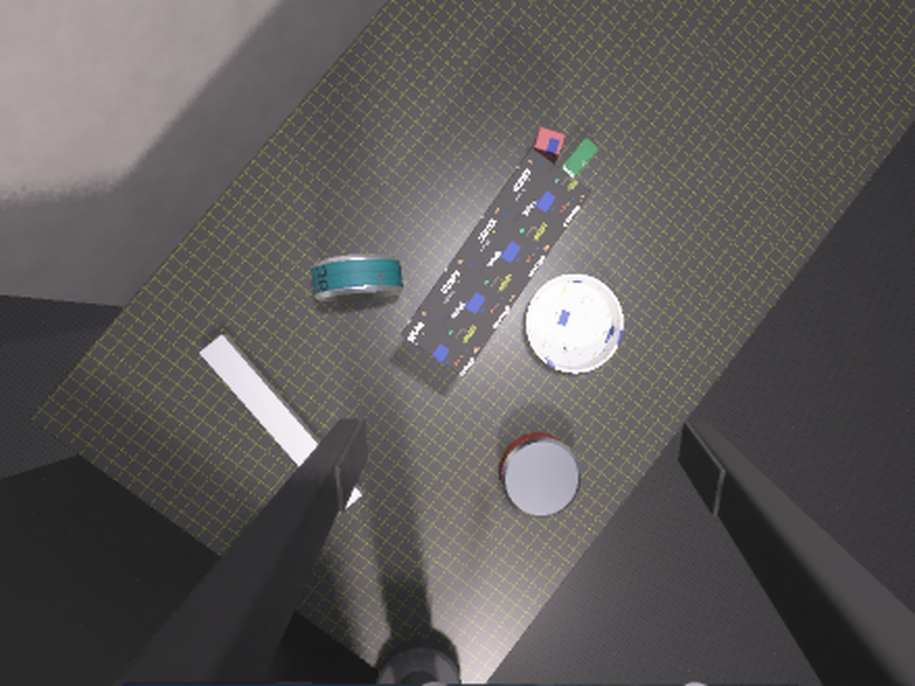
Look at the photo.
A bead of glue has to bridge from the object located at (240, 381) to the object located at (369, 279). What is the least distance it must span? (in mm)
104 mm
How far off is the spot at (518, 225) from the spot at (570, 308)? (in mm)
160 mm
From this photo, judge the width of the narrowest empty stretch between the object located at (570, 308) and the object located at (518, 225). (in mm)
20 mm
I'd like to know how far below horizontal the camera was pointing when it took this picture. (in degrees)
89 deg
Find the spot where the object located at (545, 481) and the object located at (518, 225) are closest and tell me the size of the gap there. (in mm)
99 mm
